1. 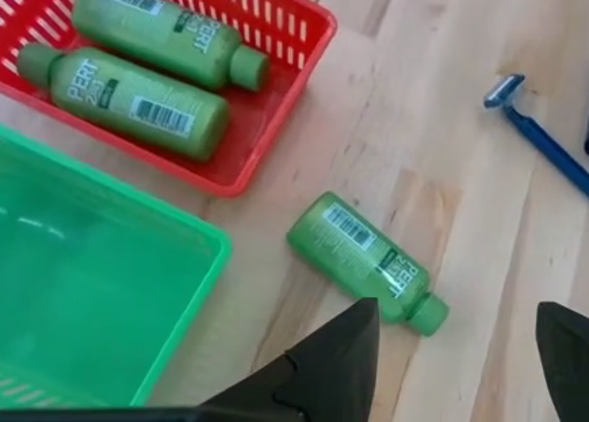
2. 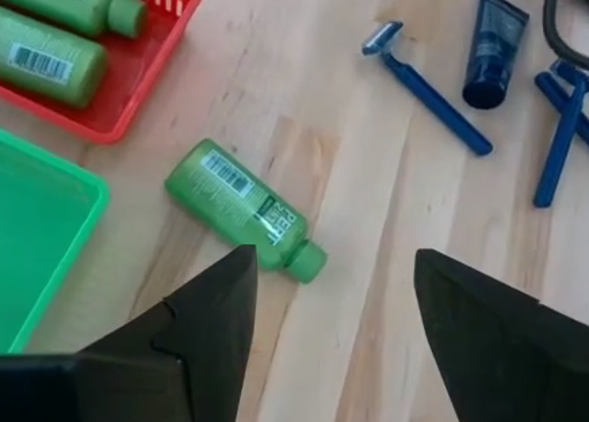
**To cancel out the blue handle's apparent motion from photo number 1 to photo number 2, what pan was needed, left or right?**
left

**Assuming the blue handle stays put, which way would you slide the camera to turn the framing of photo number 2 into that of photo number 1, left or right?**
left

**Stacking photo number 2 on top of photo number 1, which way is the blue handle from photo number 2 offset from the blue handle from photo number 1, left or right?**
left

